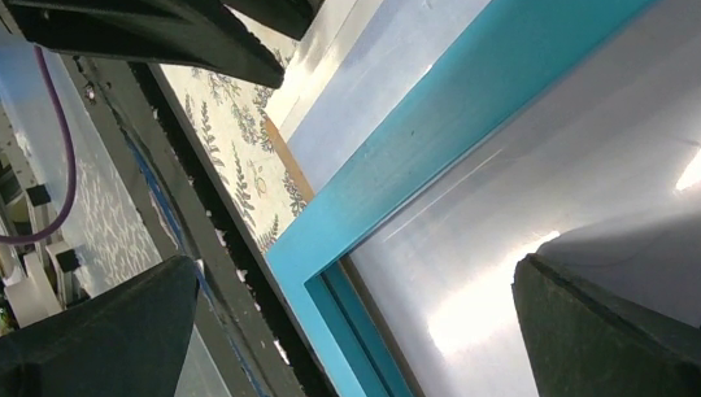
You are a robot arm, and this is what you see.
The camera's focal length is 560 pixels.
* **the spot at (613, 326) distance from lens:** 0.093 metres
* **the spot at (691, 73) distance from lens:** 0.102 metres
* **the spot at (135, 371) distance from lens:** 0.110 metres
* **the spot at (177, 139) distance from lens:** 0.351 metres
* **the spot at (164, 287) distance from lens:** 0.126 metres
